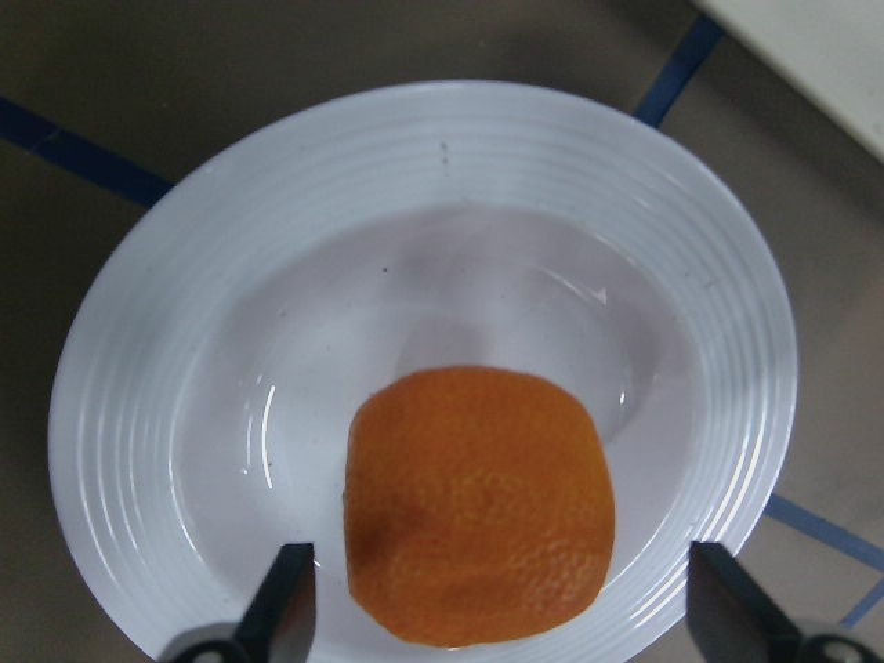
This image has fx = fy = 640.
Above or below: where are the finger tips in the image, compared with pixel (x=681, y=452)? below
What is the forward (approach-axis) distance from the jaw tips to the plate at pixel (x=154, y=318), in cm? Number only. 1.4
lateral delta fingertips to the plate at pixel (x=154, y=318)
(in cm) left 8.9
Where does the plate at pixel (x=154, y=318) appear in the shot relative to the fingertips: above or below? above
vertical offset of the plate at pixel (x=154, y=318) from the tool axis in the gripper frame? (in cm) up 6.0
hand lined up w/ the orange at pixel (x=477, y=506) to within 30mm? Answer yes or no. yes
